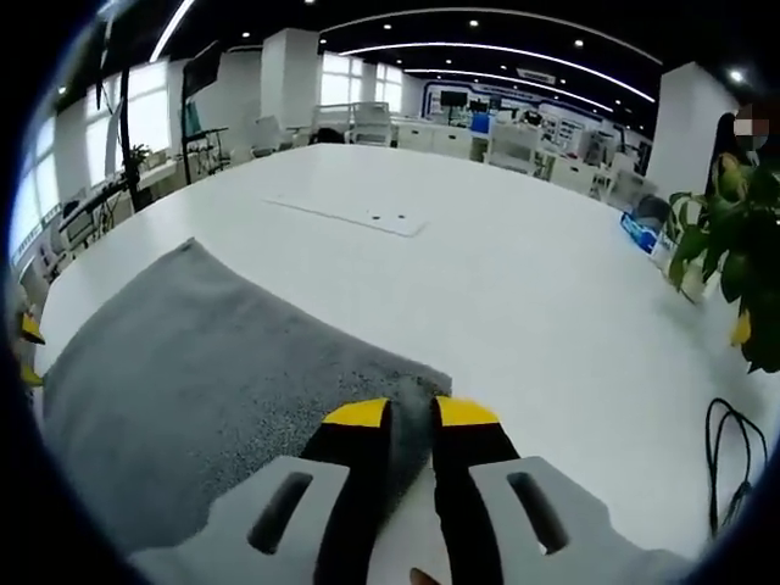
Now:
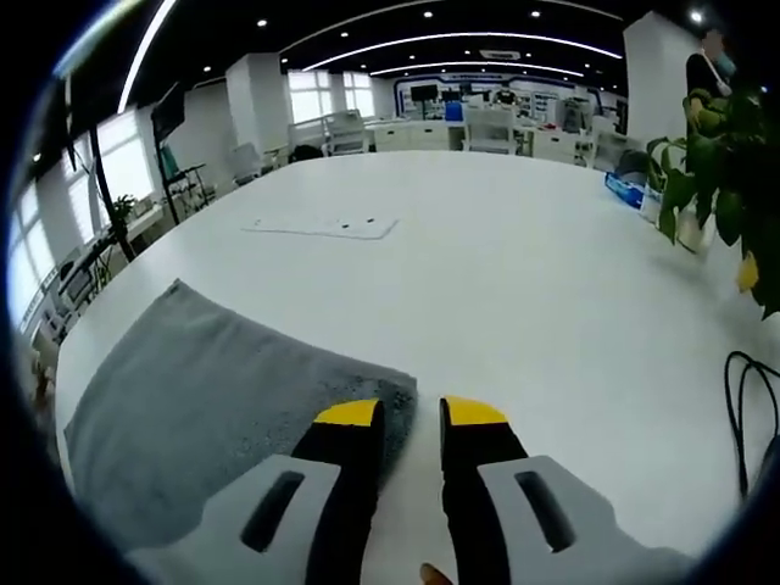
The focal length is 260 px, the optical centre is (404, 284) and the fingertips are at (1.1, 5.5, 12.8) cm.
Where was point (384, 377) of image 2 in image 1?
[423, 375]
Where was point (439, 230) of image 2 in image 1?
[467, 239]
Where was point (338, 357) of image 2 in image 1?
[370, 347]
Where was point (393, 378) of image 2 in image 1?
[432, 377]
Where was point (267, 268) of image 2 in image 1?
[292, 245]
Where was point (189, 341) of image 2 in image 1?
[198, 307]
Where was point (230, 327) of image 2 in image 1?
[252, 300]
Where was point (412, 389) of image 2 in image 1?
[447, 388]
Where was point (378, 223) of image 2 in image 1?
[409, 221]
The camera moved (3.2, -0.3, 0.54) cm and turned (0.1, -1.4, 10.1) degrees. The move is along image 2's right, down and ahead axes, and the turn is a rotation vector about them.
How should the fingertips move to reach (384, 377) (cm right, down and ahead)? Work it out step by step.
Match in image 1: (423, 375)
Lens distortion: small
Corrected for the turn = (423, 375) rotated by (-0.1, 1.4, -10.1) degrees = (445, 370)
Disparity in x = 445 - 384 = 61 px
Pixels from centre = 445 - 404 = 41 px
Depth = (focal length * move right - pixels from centre * move ahead) / disparity = (260 * 3.2 - 41 * 0.54) / 61 = (832 - 22.14) / 61 = 809.86 / 61 = 13.3 cm
Right of the camera ~ -1.1 cm
Down from the camera ~ 5.0 cm
From the fingertips = (right, down, depth) - fingertips = (-1.1, 5.0, 13.3) - (1.1, 5.5, 12.8) = (-2.2, -0.5, 0.5) cm
Would the fingertips close on that exact spot? maybe
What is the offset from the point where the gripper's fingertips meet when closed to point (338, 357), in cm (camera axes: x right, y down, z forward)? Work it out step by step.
Match in image 1: (370, 347)
Lens distortion: small
Corrected for the turn = (370, 347) rotated by (-0.1, 1.4, -10.1) degrees = (388, 352)
Disparity in x = 388 - 338 = 50 px
Pixels from centre = 388 - 404 = -16 px
Depth = (focal length * move right - pixels from centre * move ahead) / disparity = (260 * 3.2 - (-16) * 0.54) / 50 = (832 - (-8.64)) / 50 = 840.64 / 50 = 16.8 cm
Right of the camera ~ -4.5 cm
Down from the camera ~ 5.0 cm
From the fingertips = (right, down, depth) - fingertips = (-4.5, 5.0, 16.8) - (1.1, 5.5, 12.8) = (-5.6, -0.5, 4.0) cm
Would the fingertips close on that exact spot? no
